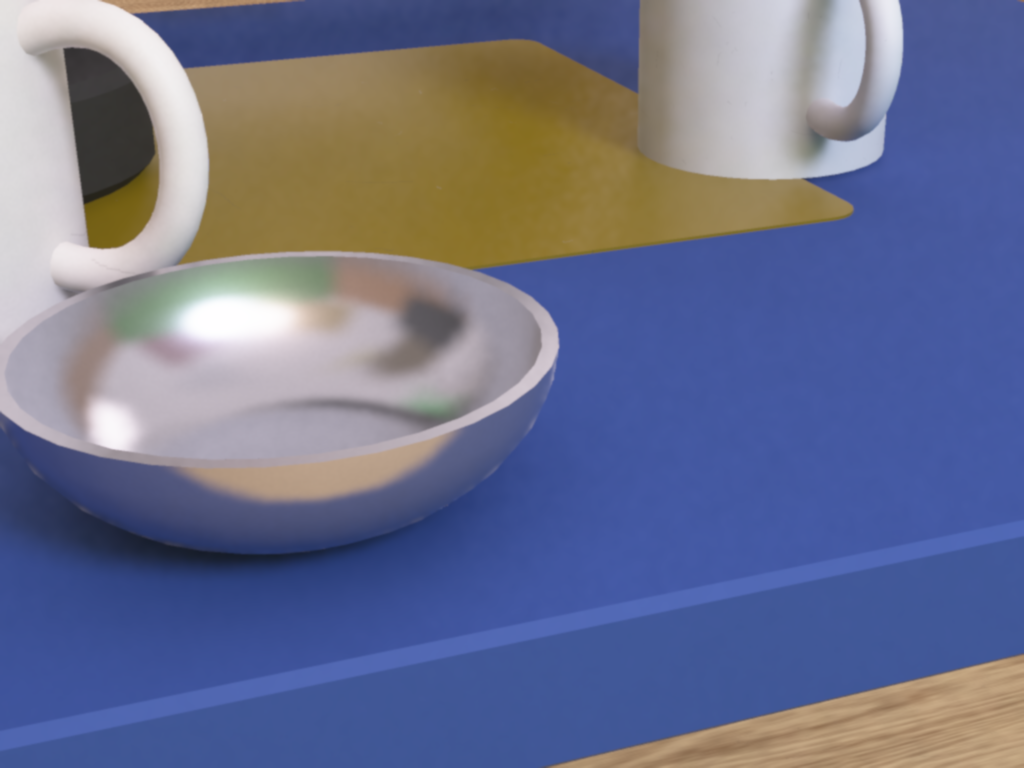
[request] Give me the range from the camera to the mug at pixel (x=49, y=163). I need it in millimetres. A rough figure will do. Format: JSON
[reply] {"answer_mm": 334}
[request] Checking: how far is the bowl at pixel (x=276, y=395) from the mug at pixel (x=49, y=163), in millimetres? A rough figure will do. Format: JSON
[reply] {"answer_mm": 71}
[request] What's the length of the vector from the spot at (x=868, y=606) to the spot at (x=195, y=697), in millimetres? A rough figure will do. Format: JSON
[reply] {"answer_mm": 115}
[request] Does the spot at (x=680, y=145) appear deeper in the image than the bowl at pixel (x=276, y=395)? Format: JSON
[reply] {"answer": true}
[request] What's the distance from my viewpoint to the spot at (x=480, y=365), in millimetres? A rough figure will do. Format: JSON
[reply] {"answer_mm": 309}
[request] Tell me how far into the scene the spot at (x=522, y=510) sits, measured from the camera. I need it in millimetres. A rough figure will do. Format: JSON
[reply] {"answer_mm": 286}
